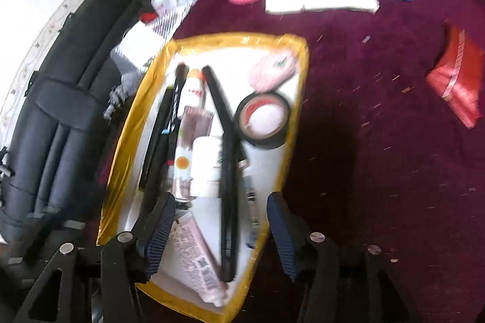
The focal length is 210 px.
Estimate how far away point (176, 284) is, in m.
0.189
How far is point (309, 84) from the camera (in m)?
0.206
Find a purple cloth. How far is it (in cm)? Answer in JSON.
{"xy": [387, 169], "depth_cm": 14.4}
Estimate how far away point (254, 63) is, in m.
0.231
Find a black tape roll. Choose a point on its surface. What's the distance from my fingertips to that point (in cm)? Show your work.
Where the fingertips would meet: at (219, 201), depth ≈ 12.9 cm
Black tape roll: at (271, 140), depth ≈ 18.7 cm
Forward = object depth - fingertip depth = 18.7 - 12.9 = 5.8 cm
Right of the fingertips ≈ 4.8 cm
Down from the fingertips ≈ -4.0 cm
Total distance = √(forward² + right² + down²) = √(5.8² + 4.8² + (-4.0)²) = 8.5 cm
